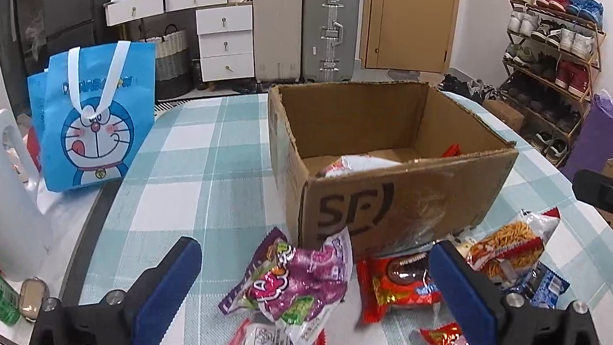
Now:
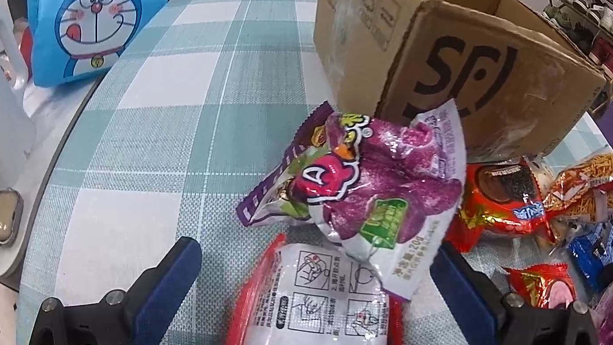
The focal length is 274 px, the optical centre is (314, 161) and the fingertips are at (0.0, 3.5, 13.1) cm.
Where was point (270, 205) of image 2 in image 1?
[238, 302]
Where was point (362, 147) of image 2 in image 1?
[288, 266]
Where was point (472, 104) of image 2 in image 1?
[370, 222]
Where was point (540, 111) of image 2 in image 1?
[444, 205]
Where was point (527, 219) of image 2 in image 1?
[428, 293]
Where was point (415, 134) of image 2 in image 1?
[320, 255]
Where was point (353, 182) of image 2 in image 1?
[284, 287]
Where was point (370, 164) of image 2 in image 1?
[294, 275]
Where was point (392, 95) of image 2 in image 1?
[304, 232]
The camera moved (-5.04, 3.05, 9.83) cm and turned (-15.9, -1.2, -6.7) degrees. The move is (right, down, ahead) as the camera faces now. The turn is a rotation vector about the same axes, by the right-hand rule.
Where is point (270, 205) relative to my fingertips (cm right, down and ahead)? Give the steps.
Match in image 1: (238, 302)
Lens distortion: too large to triangulate
Estimated depth ≈ 14.0 cm
Right of the camera = (x − centre x) × depth ÷ focal length = (270 − 314) × 14.0 ÷ 274 = -2.2 cm
Down from the camera = (y − centre y) × depth ÷ focal length = (205 − 161) × 14.0 ÷ 274 = 2.2 cm
From the fingertips = (right, down, depth) − fingertips = (-2.2, 2.2, 14.0) − (0.0, 3.5, 13.1) = (-2.2, -1.3, 0.9) cm
Between the fingers? maybe
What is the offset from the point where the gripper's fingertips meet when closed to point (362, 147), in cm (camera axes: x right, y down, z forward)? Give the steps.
Match in image 1: (288, 266)
Lens distortion: small
With the camera's turn undone = (288, 266) rotated by (15.9, 1.2, 6.7) degrees = (288, 182)
Shift in x = 288 − 362 = -74 px
Pixels from centre = 288 − 314 = -26 px
Depth = (focal length × move right − pixels from centre × move ahead) ÷ shift = (274 × (-5.04) − (-26) × 9.83) ÷ (-74) = (-1380.96 − (-255.58)) ÷ (-74) = -1125.38 ÷ (-74) = 15.2 cm
Right of the camera = (x − centre x) × depth ÷ focal length = (362 − 314) × 15.2 ÷ 274 = 2.7 cm
Down from the camera = (y − centre y) × depth ÷ focal length = (147 − 161) × 15.2 ÷ 274 = -0.8 cm
From the fingertips = (right, down, depth) − fingertips = (2.7, -0.8, 15.2) − (0.0, 3.5, 13.1) = (2.7, -4.3, 2.1) cm
Between the fingers? no
